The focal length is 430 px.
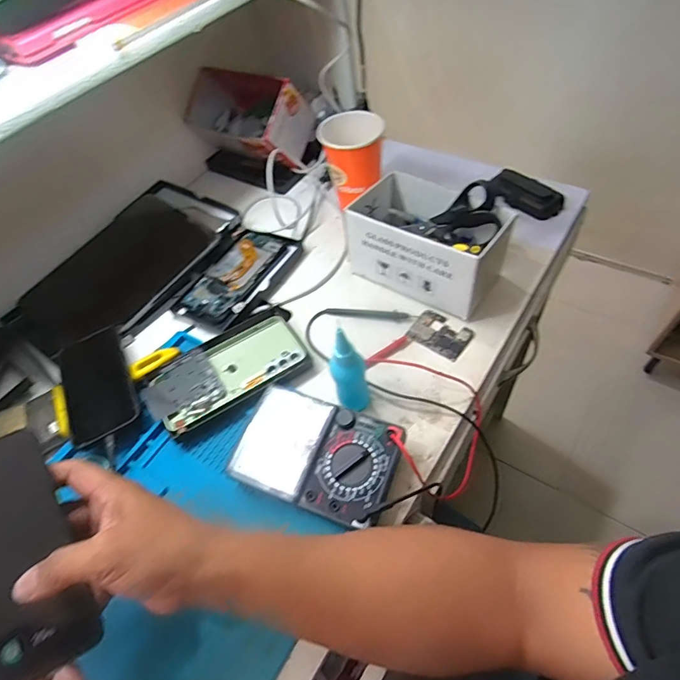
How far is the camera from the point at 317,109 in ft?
2.58

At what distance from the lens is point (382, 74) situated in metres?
1.42

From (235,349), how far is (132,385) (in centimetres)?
11.9

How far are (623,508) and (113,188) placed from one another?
4.210 feet

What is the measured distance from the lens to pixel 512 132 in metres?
1.30

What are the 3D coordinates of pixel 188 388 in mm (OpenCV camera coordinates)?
(-169, 55, 491)

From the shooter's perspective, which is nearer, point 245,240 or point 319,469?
point 319,469

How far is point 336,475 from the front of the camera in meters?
0.39

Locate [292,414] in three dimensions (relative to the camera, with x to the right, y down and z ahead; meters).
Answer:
(-0.047, 0.074, 0.432)

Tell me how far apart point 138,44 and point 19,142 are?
0.32 meters

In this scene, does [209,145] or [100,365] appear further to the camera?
[209,145]

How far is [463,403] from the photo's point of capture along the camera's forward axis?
1.496 ft

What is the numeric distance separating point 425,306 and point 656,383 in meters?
1.06

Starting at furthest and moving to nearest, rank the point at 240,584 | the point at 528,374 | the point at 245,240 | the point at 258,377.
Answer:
1. the point at 528,374
2. the point at 245,240
3. the point at 258,377
4. the point at 240,584

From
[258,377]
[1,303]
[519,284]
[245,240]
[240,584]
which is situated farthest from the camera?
[1,303]

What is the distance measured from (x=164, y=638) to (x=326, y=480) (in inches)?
7.10

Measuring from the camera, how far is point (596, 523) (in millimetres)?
1017

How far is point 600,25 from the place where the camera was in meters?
0.75

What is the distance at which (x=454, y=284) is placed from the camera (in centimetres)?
48.8

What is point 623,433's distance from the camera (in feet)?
4.27

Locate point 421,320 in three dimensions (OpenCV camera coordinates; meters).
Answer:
(0.101, -0.023, 0.527)

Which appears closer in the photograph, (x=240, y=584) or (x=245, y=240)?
(x=240, y=584)

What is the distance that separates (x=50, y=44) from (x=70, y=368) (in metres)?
0.34
